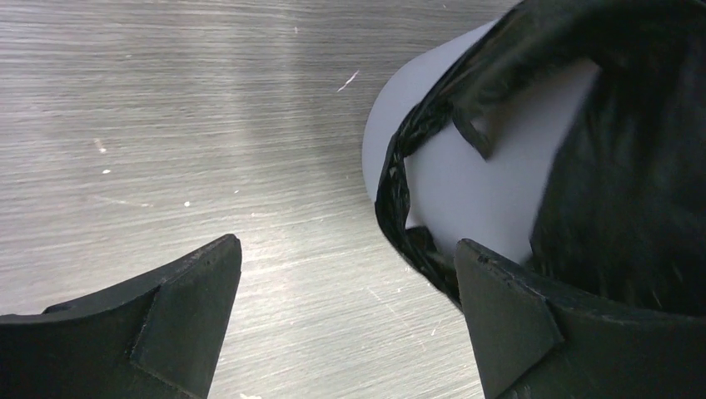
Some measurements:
Question: Check whether pixel 444,306 lies at a greater depth than pixel 534,305. Yes or no?
Answer: Yes

Question: Check whether pixel 400,326 lies at a greater depth than pixel 211,219. Yes or no?
Answer: Yes

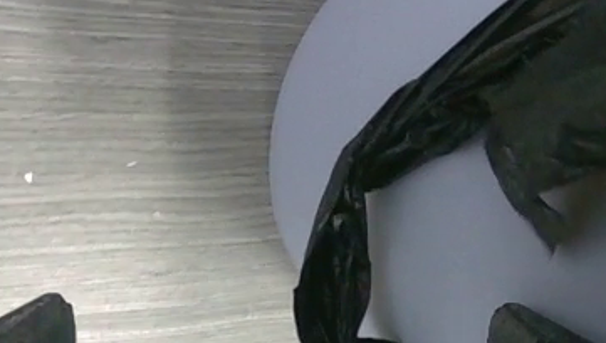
Question: Check whether pixel 546,88 lies at a greater depth than pixel 351,217. Yes or no?
Answer: No

Question: Check whether pixel 299,54 lies at a greater depth than pixel 569,145. Yes or no?
Answer: Yes

